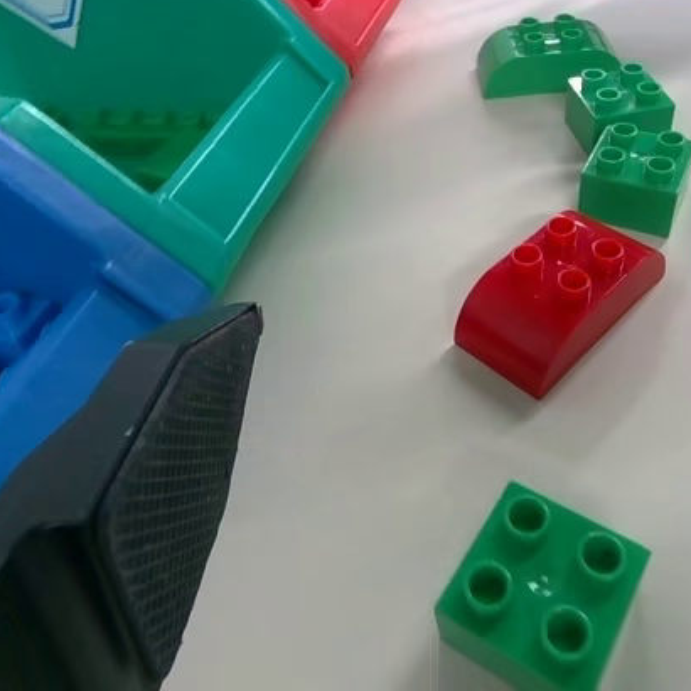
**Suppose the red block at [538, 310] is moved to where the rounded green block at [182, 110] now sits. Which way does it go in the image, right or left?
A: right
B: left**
B

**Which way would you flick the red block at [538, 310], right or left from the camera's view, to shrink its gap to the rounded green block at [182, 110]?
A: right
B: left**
B

